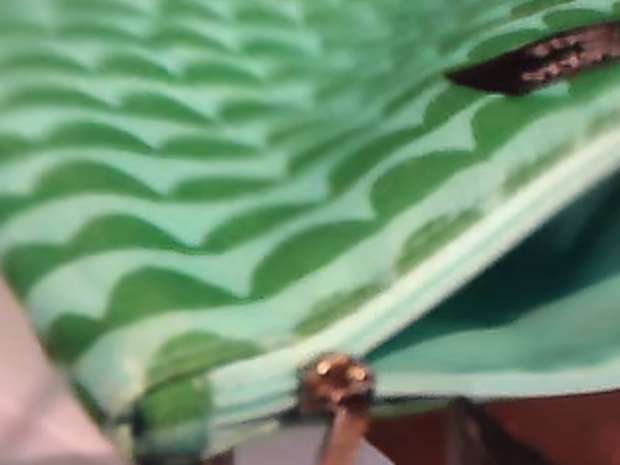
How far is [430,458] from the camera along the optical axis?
225 millimetres

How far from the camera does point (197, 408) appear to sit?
0.095m

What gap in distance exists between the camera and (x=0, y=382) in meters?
0.192

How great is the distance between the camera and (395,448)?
22.2cm

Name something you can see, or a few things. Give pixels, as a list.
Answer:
- zipper (533, 214)

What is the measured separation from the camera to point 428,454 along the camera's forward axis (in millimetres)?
226

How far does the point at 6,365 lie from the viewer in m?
0.195

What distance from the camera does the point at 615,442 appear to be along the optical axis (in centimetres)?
25.0

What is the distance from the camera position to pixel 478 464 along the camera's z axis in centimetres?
11.0
